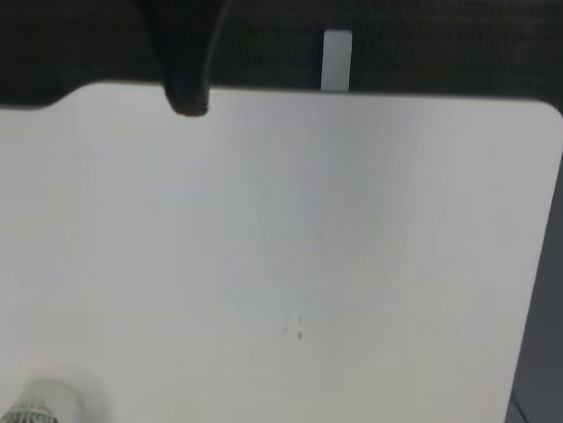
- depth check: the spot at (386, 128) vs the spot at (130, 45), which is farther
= spot at (130, 45)
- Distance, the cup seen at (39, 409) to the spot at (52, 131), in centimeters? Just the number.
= 25.6
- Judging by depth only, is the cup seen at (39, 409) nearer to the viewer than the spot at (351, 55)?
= Yes.
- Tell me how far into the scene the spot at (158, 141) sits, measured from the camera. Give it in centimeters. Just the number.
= 48.4
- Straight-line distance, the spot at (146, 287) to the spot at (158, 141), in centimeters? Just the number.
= 14.3
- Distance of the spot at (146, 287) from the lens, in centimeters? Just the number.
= 53.4
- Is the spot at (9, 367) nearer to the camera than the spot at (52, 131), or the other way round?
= spot at (52, 131)
